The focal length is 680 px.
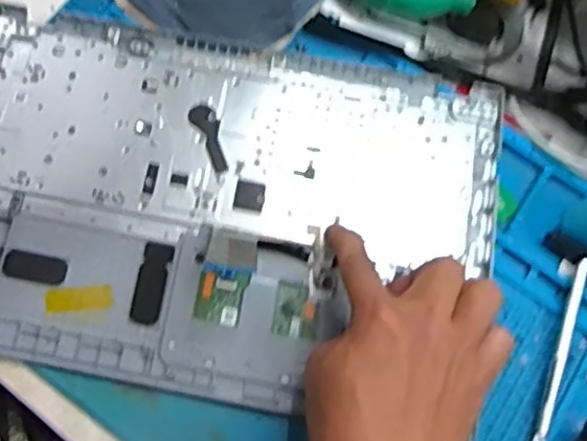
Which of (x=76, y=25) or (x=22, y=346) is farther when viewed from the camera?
(x=76, y=25)

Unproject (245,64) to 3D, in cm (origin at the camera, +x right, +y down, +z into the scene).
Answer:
(-3.4, -11.0, 47.7)

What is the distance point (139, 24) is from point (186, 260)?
6.90 inches

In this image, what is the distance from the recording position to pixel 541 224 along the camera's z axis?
19.08 inches

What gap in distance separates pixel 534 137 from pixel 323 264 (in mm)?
180

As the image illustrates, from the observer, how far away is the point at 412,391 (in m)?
0.361

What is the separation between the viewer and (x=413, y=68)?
0.489m

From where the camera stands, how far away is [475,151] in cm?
47.9

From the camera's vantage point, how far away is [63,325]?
16.38 inches

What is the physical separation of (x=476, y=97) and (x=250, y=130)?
15.8 cm

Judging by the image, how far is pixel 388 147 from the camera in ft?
1.559

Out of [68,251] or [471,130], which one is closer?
[68,251]

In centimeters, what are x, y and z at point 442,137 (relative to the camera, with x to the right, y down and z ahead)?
(10.0, -5.7, 48.0)

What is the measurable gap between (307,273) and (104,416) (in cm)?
15.4

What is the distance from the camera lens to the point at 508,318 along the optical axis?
467mm

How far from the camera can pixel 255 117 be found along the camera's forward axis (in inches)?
18.43

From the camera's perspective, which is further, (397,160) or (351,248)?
(397,160)

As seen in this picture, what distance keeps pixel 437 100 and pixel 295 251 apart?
0.148m

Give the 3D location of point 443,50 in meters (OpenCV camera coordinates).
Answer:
(0.105, -0.120, 0.493)

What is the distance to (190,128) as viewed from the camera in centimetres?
46.1

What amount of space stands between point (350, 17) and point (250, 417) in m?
0.283
